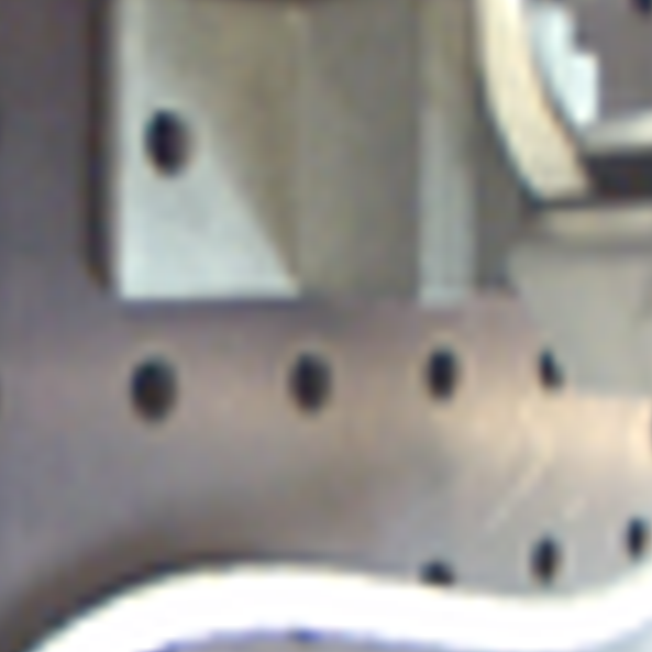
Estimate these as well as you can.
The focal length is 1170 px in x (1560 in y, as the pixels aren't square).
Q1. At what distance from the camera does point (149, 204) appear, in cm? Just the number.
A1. 14.2

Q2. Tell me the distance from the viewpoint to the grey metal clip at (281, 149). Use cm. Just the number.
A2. 15.4

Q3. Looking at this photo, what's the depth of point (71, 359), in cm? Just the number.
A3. 14.1

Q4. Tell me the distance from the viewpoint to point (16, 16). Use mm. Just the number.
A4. 134

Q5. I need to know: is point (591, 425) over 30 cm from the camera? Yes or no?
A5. No

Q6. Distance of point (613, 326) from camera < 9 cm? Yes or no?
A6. No

